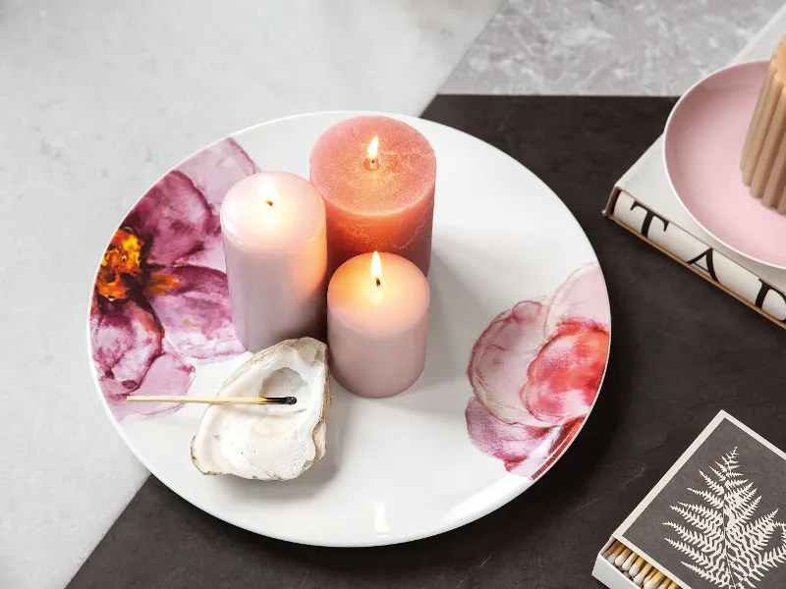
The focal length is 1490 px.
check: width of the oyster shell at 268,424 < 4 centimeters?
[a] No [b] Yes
a
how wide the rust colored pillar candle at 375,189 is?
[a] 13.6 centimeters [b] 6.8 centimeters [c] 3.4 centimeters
b
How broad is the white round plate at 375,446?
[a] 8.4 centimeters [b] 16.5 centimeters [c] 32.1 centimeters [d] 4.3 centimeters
c
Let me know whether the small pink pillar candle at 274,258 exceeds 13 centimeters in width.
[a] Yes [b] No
b
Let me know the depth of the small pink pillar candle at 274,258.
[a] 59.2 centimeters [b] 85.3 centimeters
b
